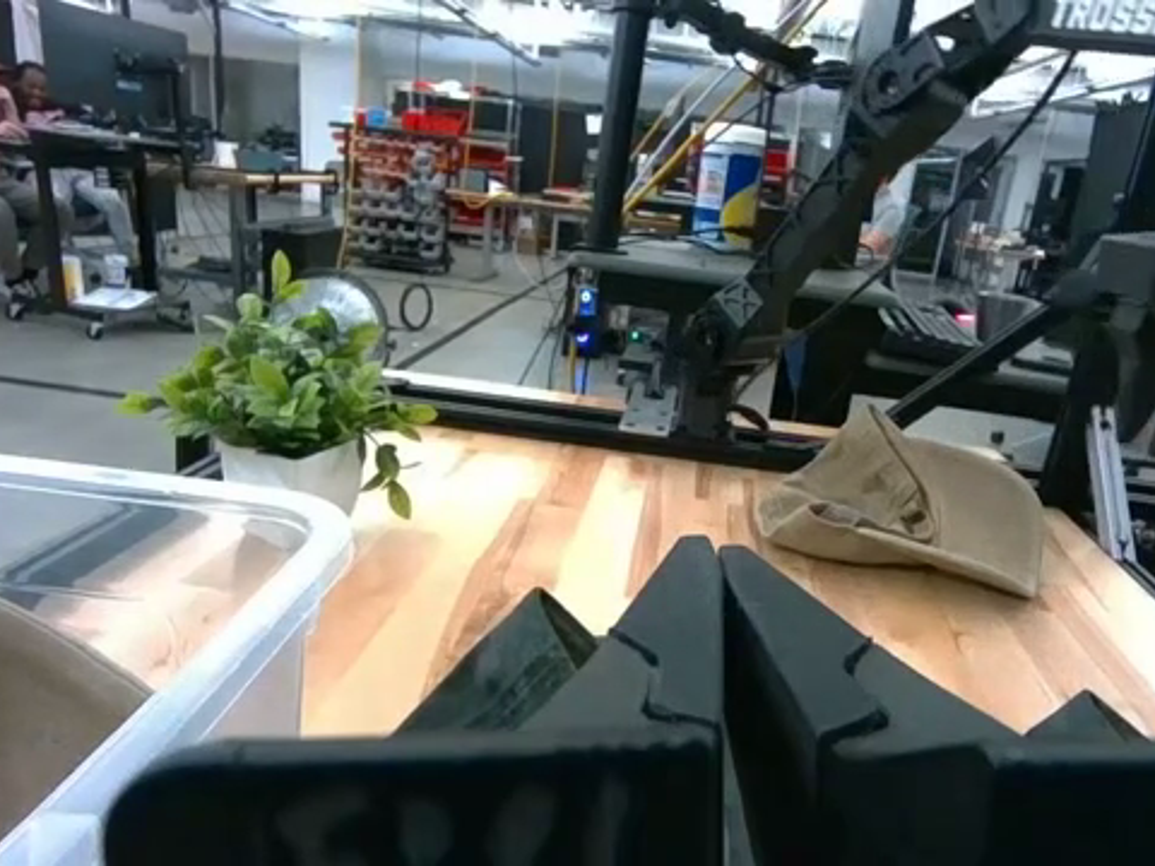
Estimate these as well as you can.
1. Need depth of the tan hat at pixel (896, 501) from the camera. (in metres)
0.640 m
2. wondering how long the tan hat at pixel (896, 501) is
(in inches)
7.7 in
